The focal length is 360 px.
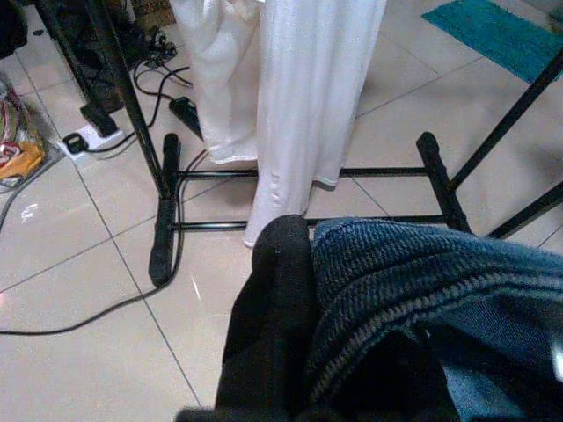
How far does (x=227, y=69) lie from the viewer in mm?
407

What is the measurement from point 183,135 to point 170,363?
0.564 metres

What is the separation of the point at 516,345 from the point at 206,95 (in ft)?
1.372

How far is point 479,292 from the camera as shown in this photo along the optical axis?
0.061m

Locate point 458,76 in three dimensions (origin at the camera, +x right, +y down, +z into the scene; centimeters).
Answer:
(56.8, -44.1, 115.8)

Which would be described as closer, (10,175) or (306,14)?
(306,14)

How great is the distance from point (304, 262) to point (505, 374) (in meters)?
0.076

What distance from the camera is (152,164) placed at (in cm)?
67.9

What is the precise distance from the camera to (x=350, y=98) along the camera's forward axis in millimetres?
579

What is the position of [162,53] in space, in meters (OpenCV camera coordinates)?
(-0.380, -0.492, 1.097)

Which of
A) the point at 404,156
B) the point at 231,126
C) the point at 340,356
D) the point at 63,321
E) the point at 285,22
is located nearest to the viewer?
the point at 340,356

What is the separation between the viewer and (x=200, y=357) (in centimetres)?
65.4

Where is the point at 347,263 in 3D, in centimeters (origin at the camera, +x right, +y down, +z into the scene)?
(1.2, 1.0, 6.8)

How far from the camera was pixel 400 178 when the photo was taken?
894 millimetres

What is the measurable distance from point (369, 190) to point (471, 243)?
0.822 metres

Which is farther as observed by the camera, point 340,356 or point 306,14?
point 306,14

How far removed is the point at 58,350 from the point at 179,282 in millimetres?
242

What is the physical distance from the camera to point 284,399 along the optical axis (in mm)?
62

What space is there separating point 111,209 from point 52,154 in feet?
0.769

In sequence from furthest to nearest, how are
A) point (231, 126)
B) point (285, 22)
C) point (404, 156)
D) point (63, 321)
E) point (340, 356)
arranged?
point (404, 156)
point (63, 321)
point (231, 126)
point (285, 22)
point (340, 356)

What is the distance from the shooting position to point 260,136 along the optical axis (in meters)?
0.477

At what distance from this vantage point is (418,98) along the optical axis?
106.7cm
